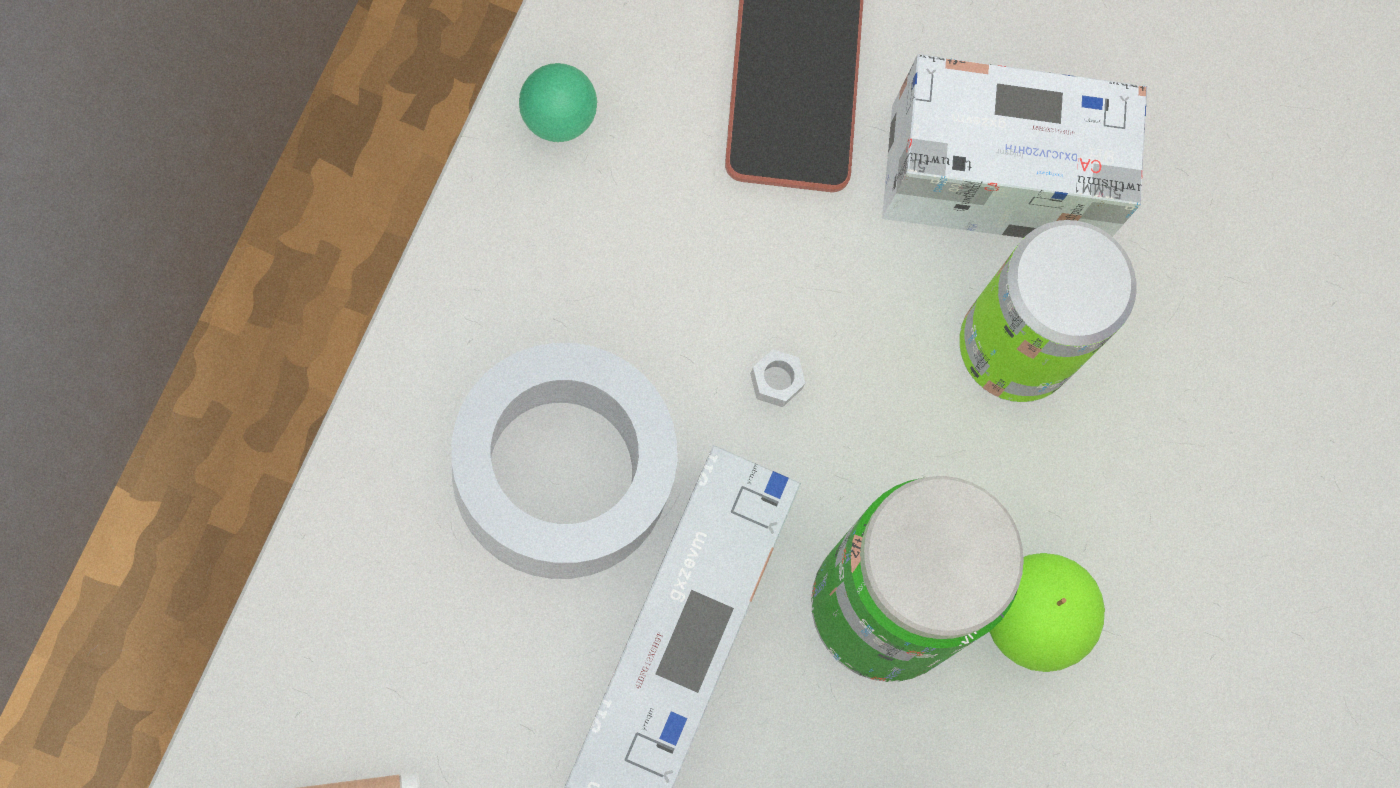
What's the camera's distance to the ball located at column 558, row 102?
[A] 258.3 cm
[B] 54.9 cm
[C] 25.3 cm
[D] 119.1 cm

[D] 119.1 cm

does the can located at column 1047, row 310 sit further than 300 cm away from the lens
[A] No
[B] Yes

[A] No

How far from the camera would you say point column 953, row 147 is?
[A] 117.1 cm
[B] 248.5 cm
[C] 527.3 cm

[A] 117.1 cm

Please tell me the depth of the nut located at column 785, row 364 as seen from the camera.
[A] 72.7 cm
[B] 198.2 cm
[C] 120.0 cm

[C] 120.0 cm

Say the depth of point column 1145, row 671.
[A] 118.7 cm
[B] 40.2 cm
[C] 204.2 cm
[D] 69.1 cm

[A] 118.7 cm

Estimate the distance between the camera and point column 378, row 787.
[A] 165.9 cm
[B] 246.7 cm
[C] 366.9 cm
[D] 111.6 cm

[D] 111.6 cm

